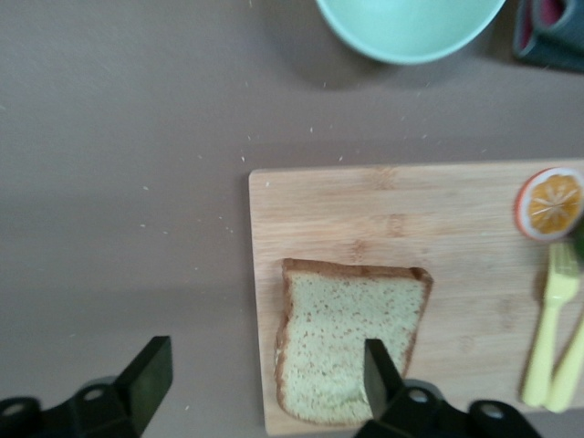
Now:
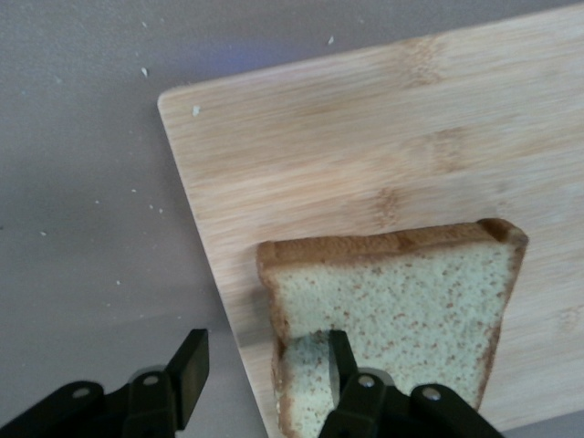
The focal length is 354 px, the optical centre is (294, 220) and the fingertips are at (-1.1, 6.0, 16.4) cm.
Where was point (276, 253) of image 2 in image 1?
[293, 263]
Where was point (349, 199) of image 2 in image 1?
[338, 242]
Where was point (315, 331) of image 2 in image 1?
[307, 313]
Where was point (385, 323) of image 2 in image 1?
[347, 316]
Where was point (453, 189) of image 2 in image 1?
[396, 247]
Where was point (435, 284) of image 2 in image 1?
[379, 298]
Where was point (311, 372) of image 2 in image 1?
[300, 339]
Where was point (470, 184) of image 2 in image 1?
[406, 246]
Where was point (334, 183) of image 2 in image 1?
[330, 232]
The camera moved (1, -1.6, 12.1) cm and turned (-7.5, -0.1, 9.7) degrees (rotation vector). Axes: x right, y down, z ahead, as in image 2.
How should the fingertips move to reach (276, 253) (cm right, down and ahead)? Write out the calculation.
Match in image 1: (293, 263)
Lens distortion: small
With the camera's turn undone = (293, 263) rotated by (7.5, 0.1, -9.7) degrees = (297, 216)
Shift in y = 216 - 253 = -37 px
Pixels from centre = 216 - 220 = -4 px
Depth = (focal length × move down - pixels from centre × move ahead) / shift = (354 × (-1.6) - (-4) × 12.1) / (-37) = (-566.4 - (-48.4)) / (-37) = -518 / (-37) = 14.0 cm
Right of the camera = (x - centre x) × depth / focal length = (276 - 294) × 14.0 / 354 = -0.7 cm
Down from the camera = (y - centre y) × depth / focal length = (253 - 220) × 14.0 / 354 = 1.3 cm
From the fingertips = (right, down, depth) - fingertips = (-0.7, 1.3, 14.0) - (-1.1, 6.0, 16.4) = (0.4, -4.7, -2.4) cm
Between the fingers? no
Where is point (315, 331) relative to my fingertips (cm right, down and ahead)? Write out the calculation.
Match in image 1: (307, 313)
Lens distortion: small
With the camera's turn undone = (307, 313) rotated by (7.5, 0.1, -9.7) degrees = (319, 262)
Shift in y = 262 - 331 = -69 px
Pixels from centre = 262 - 220 = 42 px
Depth = (focal length × move down - pixels from centre × move ahead) / shift = (354 × (-1.6) - 42 × 12.1) / (-69) = (-566.4 - 508.2) / (-69) = -1074.6 / (-69) = 15.6 cm
Right of the camera = (x - centre x) × depth / focal length = (315 - 294) × 15.6 / 354 = 0.9 cm
Down from the camera = (y - centre y) × depth / focal length = (331 - 220) × 15.6 / 354 = 4.9 cm
From the fingertips = (right, down, depth) - fingertips = (0.9, 4.9, 15.6) - (-1.1, 6.0, 16.4) = (2.0, -1.1, -0.8) cm
Between the fingers? maybe
